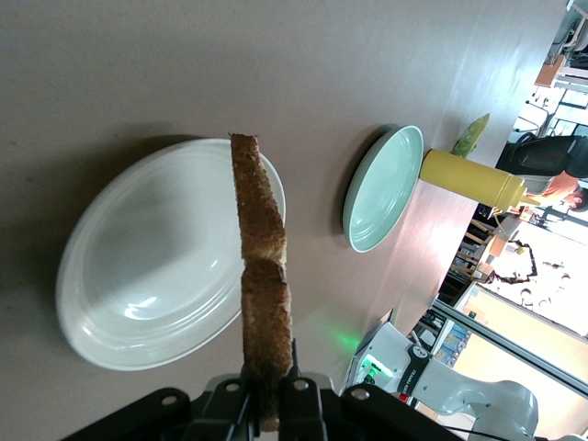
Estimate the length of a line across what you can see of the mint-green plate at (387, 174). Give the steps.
Actual size ~ 19.2 cm
Opposite edges: (352, 246), (412, 125)
Size in the image = sqrt((412 - 352)**2 + (246 - 125)**2) = 135 px
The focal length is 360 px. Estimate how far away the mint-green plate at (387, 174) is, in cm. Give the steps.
Depth = focal length * actual size / size in the image = 360 * 19.2 / 135 = 51.2 cm
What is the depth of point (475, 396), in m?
0.805
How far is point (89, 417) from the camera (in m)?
0.298
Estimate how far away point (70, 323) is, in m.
0.224
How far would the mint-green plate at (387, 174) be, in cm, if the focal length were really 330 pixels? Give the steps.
Depth = focal length * actual size / size in the image = 330 * 19.2 / 135 = 46.9 cm
